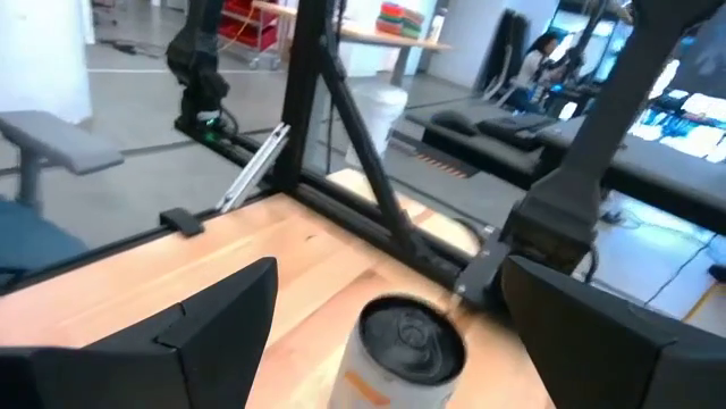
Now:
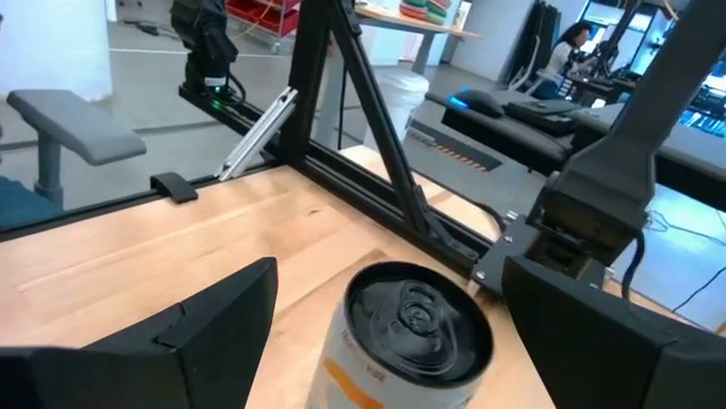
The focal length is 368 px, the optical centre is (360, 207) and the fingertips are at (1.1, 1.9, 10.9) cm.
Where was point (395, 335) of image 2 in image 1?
[397, 350]
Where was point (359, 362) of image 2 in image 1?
[373, 372]
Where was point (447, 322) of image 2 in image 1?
[433, 337]
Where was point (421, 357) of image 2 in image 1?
[416, 364]
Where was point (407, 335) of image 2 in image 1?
[406, 350]
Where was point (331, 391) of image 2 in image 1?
[352, 395]
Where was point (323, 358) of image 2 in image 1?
[344, 372]
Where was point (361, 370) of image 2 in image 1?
[375, 377]
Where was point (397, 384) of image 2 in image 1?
[401, 385]
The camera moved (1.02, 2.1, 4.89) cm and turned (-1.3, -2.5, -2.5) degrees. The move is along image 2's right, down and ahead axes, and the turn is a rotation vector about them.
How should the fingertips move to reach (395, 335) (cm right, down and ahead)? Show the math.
In image 1: (397, 350)
Lens distortion: small
With the camera's turn undone = (397, 350) rotated by (1.3, 2.5, 2.5) degrees = (407, 343)
Parallax in x = 407 − 395 = 12 px
Pixels from centre = 407 − 360 = 47 px
Depth = (focal length × move right − pixels from centre × move ahead) ÷ parallax = (368 × 1.02 − 47 × 4.89) ÷ 12 = (375.36 − 229.83) ÷ 12 = 145.53 ÷ 12 = 12.1 cm
Right of the camera = (x − centre x) × depth ÷ focal length = (395 − 360) × 12.1 ÷ 368 = 1.2 cm
Down from the camera = (y − centre y) × depth ÷ focal length = (335 − 207) × 12.1 ÷ 368 = 4.2 cm
Offset = (right, down, depth) − fingertips = (1.2, 4.2, 12.1) − (1.1, 1.9, 10.9) = (0.1, 2.3, 1.2) cm
Between the fingers? no
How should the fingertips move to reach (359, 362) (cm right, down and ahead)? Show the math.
In image 1: (373, 372)
Lens distortion: small
With the camera's turn undone = (373, 372) rotated by (1.3, 2.5, 2.5) degrees = (382, 363)
Parallax in x = 382 − 359 = 23 px
Pixels from centre = 382 − 360 = 22 px
Depth = (focal length × move right − pixels from centre × move ahead) ÷ parallax = (368 × 1.02 − 22 × 4.89) ÷ 23 = (375.36 − 107.58) ÷ 23 = 267.78 ÷ 23 = 11.6 cm
Right of the camera = (x − centre x) × depth ÷ focal length = (359 − 360) × 11.6 ÷ 368 = 0.0 cm
Down from the camera = (y − centre y) × depth ÷ focal length = (362 − 207) × 11.6 ÷ 368 = 4.9 cm
Offset = (right, down, depth) − fingertips = (0.0, 4.9, 11.6) − (1.1, 1.9, 10.9) = (-1.1, 3.0, 0.7) cm
Between the fingers? no
